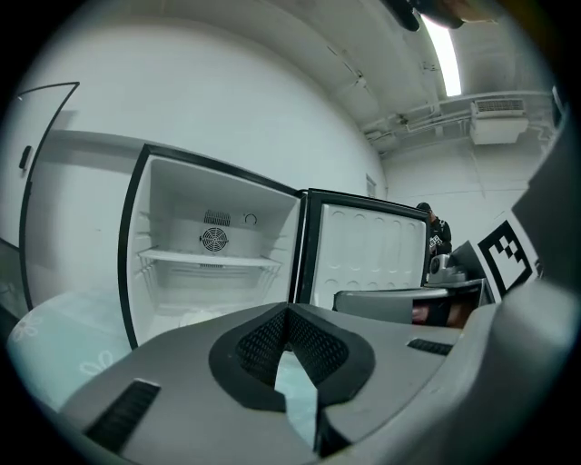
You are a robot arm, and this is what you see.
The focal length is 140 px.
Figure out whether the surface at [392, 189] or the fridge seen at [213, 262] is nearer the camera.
the fridge seen at [213, 262]
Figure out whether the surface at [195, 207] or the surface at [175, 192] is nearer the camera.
the surface at [175, 192]
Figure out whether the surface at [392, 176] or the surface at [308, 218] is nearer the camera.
the surface at [308, 218]
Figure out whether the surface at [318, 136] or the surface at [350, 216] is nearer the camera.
the surface at [350, 216]
